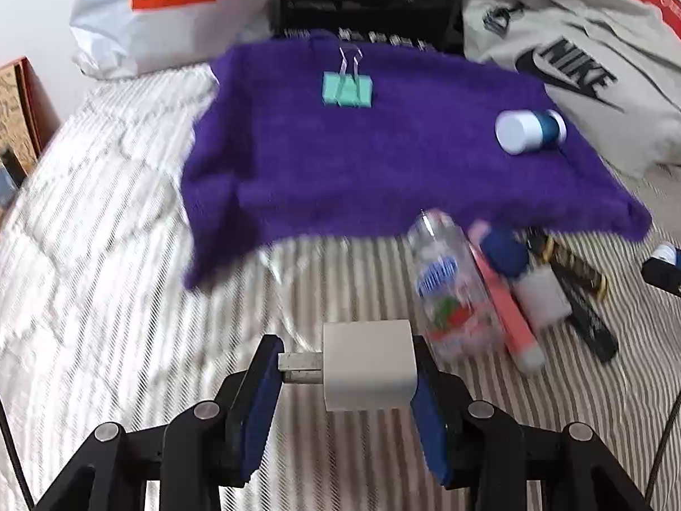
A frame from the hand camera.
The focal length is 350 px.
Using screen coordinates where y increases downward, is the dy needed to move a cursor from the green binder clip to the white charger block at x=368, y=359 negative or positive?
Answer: Positive.
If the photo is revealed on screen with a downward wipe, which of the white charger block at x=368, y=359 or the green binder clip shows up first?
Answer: The green binder clip.
